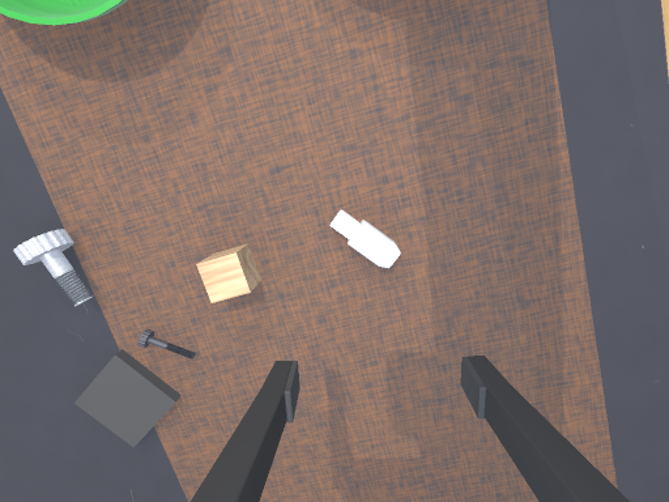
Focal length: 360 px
what depth is the cube near (229, 273) at
Measure in m. Reply in plain English.
The cube near (229, 273) lies at roughly 0.21 m from the camera.
what depth is the tile near (127, 398) at
Measure in m. Reply in plain English.
The tile near (127, 398) lies at roughly 0.26 m from the camera.
what depth is the bolt near (162, 344) at
Measure in m. Reply in plain English.
The bolt near (162, 344) lies at roughly 0.25 m from the camera.
what depth is the plug near (366, 239) at
Measure in m. Reply in plain English.
The plug near (366, 239) lies at roughly 0.22 m from the camera.
what depth is the point at (269, 51) at
Measure in m. Reply in plain English.
The point at (269, 51) lies at roughly 0.21 m from the camera.
what depth is the point at (110, 293) at
Measure in m. Reply in plain English.
The point at (110, 293) lies at roughly 0.25 m from the camera.
